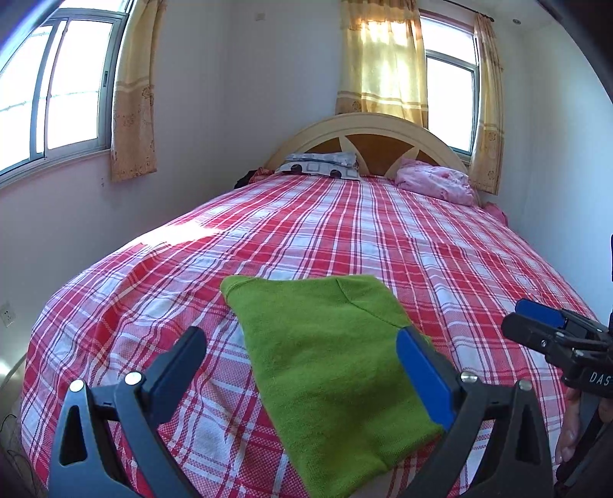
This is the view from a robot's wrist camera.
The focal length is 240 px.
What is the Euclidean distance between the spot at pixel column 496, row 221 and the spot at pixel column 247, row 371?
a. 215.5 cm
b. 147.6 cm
b.
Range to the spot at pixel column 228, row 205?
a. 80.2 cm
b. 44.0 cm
a.
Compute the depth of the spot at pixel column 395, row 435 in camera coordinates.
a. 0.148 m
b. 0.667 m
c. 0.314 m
a.
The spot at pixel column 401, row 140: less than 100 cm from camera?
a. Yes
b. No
b.
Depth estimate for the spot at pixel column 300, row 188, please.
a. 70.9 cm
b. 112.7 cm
b.
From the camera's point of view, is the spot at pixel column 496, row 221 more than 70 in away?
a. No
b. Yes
a.
